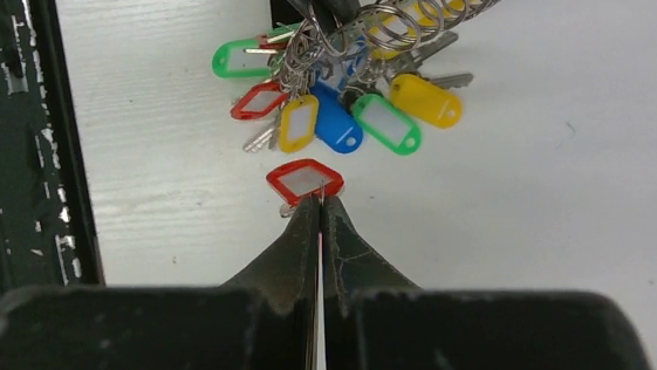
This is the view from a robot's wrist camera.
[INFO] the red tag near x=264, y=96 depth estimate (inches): 10.1
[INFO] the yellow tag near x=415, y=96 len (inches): 1.9
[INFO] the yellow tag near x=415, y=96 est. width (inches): 0.9
